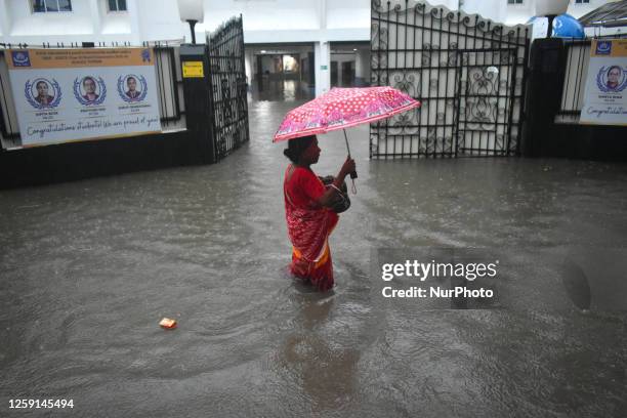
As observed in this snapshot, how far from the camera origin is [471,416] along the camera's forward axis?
2.75m

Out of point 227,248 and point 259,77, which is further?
point 259,77

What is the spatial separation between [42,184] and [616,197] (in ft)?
30.1

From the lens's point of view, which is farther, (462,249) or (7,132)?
(7,132)

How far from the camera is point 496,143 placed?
9.95 m

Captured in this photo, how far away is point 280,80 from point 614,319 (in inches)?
1467

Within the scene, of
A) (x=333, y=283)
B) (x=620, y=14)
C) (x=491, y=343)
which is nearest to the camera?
(x=491, y=343)

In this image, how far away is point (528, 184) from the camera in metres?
7.64

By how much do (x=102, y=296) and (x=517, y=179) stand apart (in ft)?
21.9

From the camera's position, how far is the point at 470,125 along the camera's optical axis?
1001cm

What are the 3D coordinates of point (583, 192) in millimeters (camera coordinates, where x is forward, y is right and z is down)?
(7121, 4088, -256)

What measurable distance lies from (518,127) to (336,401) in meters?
8.56

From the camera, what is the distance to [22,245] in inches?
218

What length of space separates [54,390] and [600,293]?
432 centimetres

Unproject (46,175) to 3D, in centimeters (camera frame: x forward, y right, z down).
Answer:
(815, -462, -58)

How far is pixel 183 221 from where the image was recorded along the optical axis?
248 inches

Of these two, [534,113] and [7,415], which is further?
[534,113]

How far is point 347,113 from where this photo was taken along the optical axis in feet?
11.0

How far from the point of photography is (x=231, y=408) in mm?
2854

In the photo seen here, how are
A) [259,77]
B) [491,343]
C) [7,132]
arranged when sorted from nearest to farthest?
[491,343], [7,132], [259,77]

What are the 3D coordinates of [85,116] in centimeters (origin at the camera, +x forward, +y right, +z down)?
(823, -399, -162)

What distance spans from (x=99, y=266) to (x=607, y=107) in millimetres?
9041

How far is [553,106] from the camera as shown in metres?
9.37
